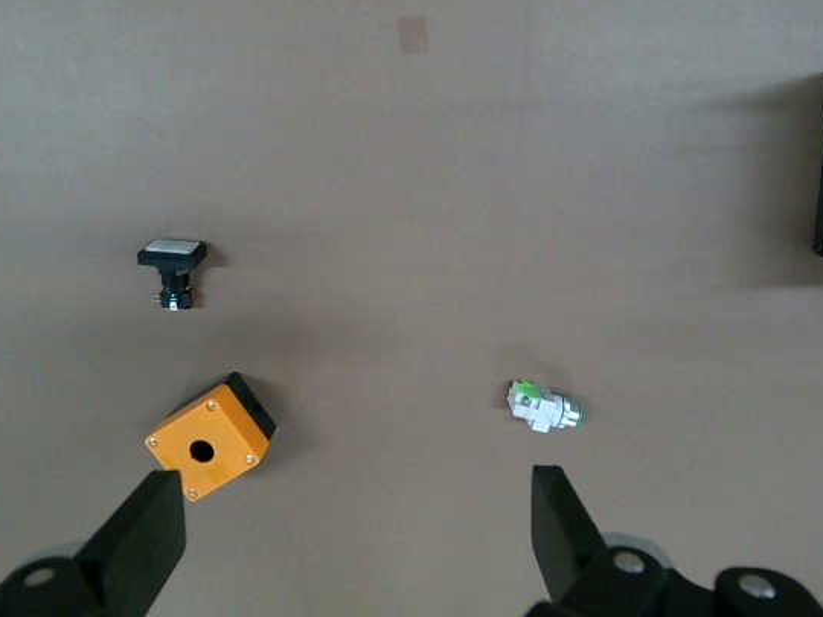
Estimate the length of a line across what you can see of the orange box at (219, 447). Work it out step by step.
Real span: about 7.6 cm
Edges: (188, 402), (238, 475)
Span in pixels = sqrt((238 - 188)^2 + (475 - 402)^2) = 88 px
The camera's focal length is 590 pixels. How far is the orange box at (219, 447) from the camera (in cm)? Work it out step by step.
Depth = focal length * real span / span in pixels = 590 * 7.6 / 88 = 51.0 cm
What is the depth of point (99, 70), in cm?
51.1
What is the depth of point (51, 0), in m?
0.500
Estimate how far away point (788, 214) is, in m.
0.514
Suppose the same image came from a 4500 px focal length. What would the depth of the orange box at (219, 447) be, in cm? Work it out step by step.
Depth = focal length * real span / span in pixels = 4500 * 7.6 / 88 = 388.6 cm
